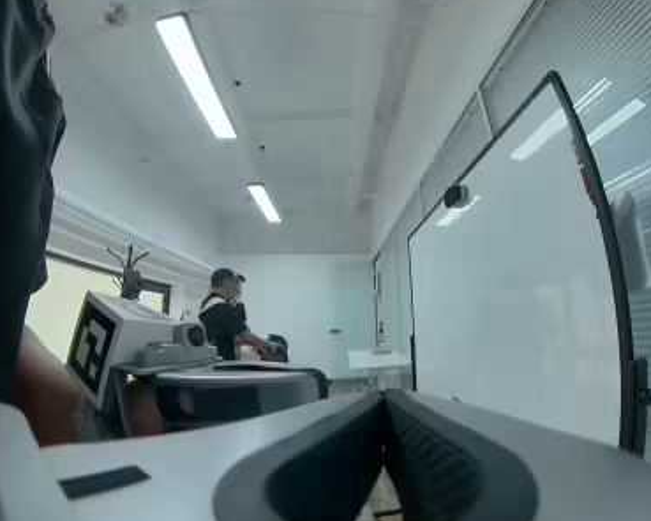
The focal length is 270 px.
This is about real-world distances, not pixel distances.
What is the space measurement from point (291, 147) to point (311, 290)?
2.432m

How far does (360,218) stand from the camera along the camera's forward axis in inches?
194.03

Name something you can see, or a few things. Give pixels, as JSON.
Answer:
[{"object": "person", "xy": [228, 309]}]

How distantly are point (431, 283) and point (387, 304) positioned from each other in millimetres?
2680

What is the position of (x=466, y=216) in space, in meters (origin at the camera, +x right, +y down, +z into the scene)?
(0.467, -0.150, 0.799)

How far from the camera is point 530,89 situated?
76.1 centimetres

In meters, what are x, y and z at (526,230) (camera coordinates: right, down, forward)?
(0.460, -0.071, 0.503)

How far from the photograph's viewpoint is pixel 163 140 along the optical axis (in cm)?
294.3

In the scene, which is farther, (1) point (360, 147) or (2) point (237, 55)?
(1) point (360, 147)

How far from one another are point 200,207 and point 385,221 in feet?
9.908

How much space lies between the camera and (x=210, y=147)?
123.47 inches

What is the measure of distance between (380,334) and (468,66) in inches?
151.00

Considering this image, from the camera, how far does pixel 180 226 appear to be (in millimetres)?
3935

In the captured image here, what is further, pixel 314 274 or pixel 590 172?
pixel 314 274

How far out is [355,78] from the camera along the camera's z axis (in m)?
2.274

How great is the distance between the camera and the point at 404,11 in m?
1.548

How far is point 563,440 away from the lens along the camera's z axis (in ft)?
0.147
